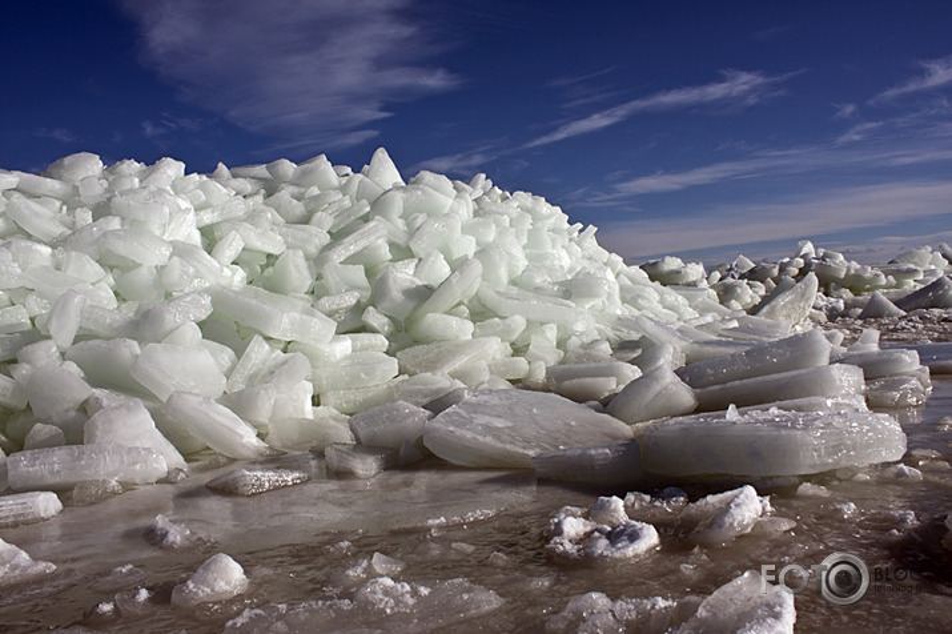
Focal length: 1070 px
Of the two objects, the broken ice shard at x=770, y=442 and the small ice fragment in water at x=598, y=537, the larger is the broken ice shard.
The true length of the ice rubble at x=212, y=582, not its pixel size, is twenty-three centimetres.
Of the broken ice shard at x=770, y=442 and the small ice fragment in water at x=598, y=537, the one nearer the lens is the small ice fragment in water.
